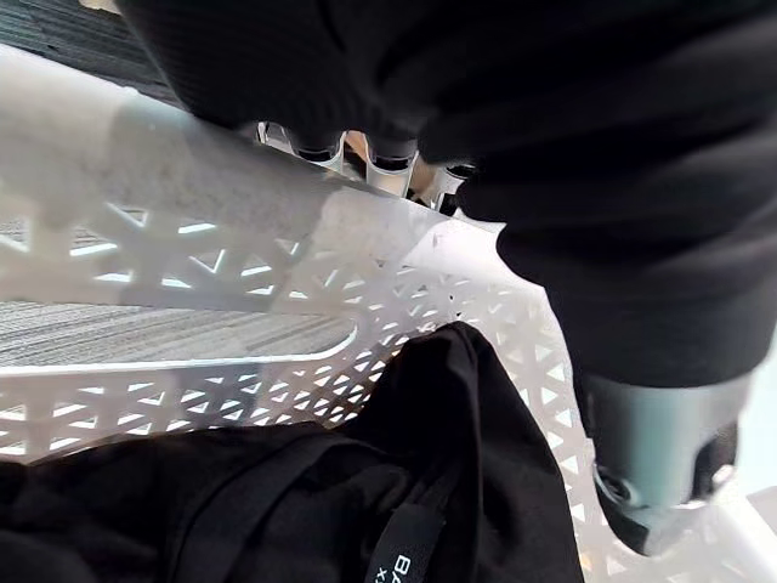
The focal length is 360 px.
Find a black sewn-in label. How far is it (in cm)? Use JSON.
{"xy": [408, 539], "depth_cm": 13.7}
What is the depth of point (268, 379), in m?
0.15
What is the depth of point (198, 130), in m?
0.07
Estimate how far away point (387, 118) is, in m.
0.07
